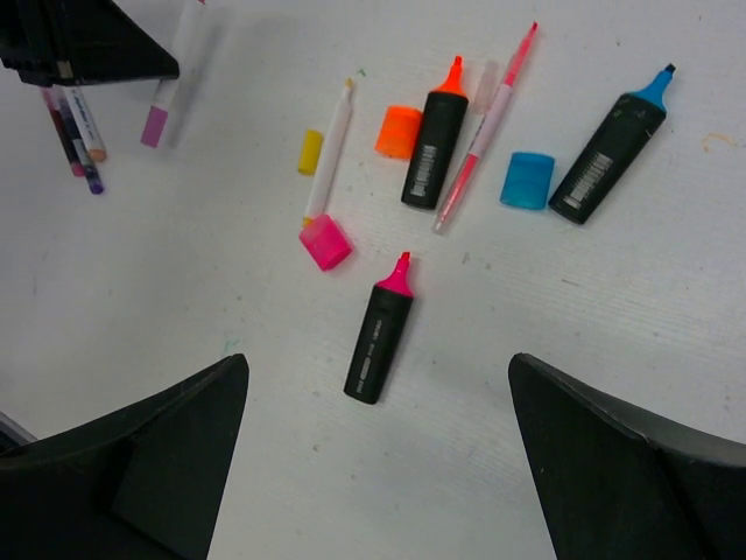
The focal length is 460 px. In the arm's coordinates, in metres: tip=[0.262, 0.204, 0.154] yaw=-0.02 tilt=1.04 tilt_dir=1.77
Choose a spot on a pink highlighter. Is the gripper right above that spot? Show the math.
Pink highlighter: at (392, 298)
Spot straight below the gripper: (463, 343)
Gap right in the picture ~ -0.041 m
Gap up in the picture ~ 0.028 m
Picture right, in the arm's axes = (cos(yaw), sin(yaw)) = (cos(-0.02), sin(-0.02)) = (1.000, -0.020)
Picture up, in the arm's axes = (-sin(yaw), cos(yaw)) = (0.020, 1.000)
Move = gap right * picture right + gap up * picture up = -0.041 * (1.000, -0.020) + 0.028 * (0.020, 1.000) = (-0.040, 0.029) m
Target = tip + move = (0.262, 0.204) + (-0.040, 0.029) = (0.222, 0.233) m
Distance to move = sqrt((-0.040)**2 + 0.029**2) = 0.049 m
Lined up (within 0.02 m)? 0.049 >= 0.02, so no
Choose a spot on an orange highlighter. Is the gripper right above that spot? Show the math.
Orange highlighter: at (447, 104)
Spot straight below the gripper: (463, 343)
Gap right in the picture ~ -0.003 m
Gap up in the picture ~ 0.149 m
Picture right, in the arm's axes = (cos(yaw), sin(yaw)) = (cos(-0.02), sin(-0.02)) = (1.000, -0.020)
Picture up, in the arm's axes = (-sin(yaw), cos(yaw)) = (0.020, 1.000)
Move = gap right * picture right + gap up * picture up = -0.003 * (1.000, -0.020) + 0.149 * (0.020, 1.000) = (0.000, 0.149) m
Target = tip + move = (0.262, 0.204) + (0.000, 0.149) = (0.262, 0.353) m
Distance to move = sqrt(0.000**2 + 0.149**2) = 0.149 m
Lined up (within 0.02 m)? 0.149 >= 0.02, so no
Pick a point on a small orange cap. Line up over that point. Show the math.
Small orange cap: at (398, 139)
Spot straight below the gripper: (463, 343)
Gap right in the picture ~ -0.038 m
Gap up in the picture ~ 0.134 m
Picture right, in the arm's axes = (cos(yaw), sin(yaw)) = (cos(-0.02), sin(-0.02)) = (1.000, -0.020)
Picture up, in the arm's axes = (-sin(yaw), cos(yaw)) = (0.020, 1.000)
Move = gap right * picture right + gap up * picture up = -0.038 * (1.000, -0.020) + 0.134 * (0.020, 1.000) = (-0.035, 0.135) m
Target = tip + move = (0.262, 0.204) + (-0.035, 0.135) = (0.227, 0.339) m
Distance to move = sqrt((-0.035)**2 + 0.135**2) = 0.139 m
Lined up already (within 0.02 m)? 0.139 >= 0.02, so no
